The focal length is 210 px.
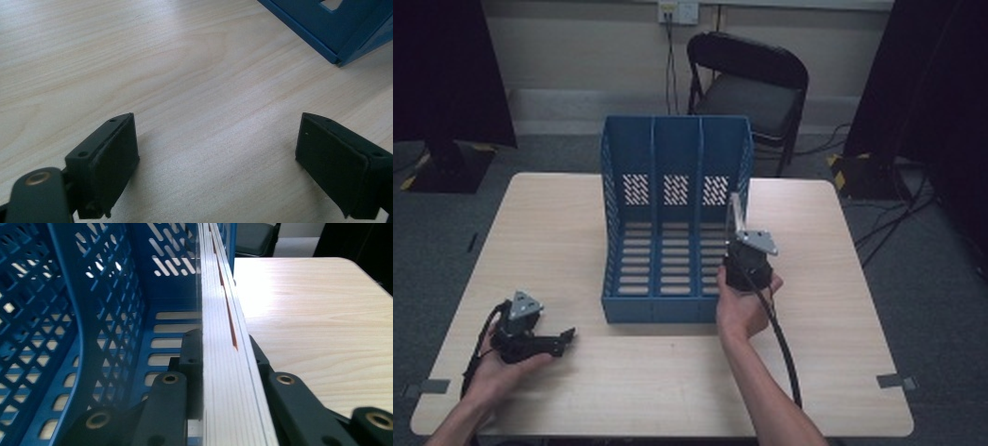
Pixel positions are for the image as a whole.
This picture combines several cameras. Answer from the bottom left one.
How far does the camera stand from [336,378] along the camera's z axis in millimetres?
210

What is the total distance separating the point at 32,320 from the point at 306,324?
0.989 ft

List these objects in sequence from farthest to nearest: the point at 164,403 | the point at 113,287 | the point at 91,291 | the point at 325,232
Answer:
the point at 325,232 > the point at 113,287 > the point at 91,291 > the point at 164,403

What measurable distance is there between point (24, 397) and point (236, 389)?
216 millimetres

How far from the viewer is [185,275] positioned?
26.0 cm

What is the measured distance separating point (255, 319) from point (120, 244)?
7.10 inches

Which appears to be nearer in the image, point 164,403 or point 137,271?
point 164,403

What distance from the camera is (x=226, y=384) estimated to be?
62 millimetres

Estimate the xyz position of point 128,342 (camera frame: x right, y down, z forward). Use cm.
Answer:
(-6.7, 0.8, 20.5)

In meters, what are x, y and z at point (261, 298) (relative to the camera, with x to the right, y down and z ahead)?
(0.096, -0.053, 0.300)

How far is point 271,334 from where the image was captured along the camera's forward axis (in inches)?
9.93

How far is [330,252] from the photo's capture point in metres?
1.159

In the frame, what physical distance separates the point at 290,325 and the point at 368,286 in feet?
0.562

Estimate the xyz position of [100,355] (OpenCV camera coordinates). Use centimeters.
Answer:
(-6.4, 1.4, 13.7)

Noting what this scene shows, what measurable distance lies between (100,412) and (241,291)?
280 mm

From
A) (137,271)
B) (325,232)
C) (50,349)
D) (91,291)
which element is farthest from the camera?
(325,232)

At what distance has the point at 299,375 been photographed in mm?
213

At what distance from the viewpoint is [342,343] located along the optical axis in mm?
241

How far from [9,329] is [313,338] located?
0.301 m

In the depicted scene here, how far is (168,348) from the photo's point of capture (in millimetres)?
231

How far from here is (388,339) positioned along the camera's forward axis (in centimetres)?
24.5

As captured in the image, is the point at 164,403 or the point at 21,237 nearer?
the point at 164,403
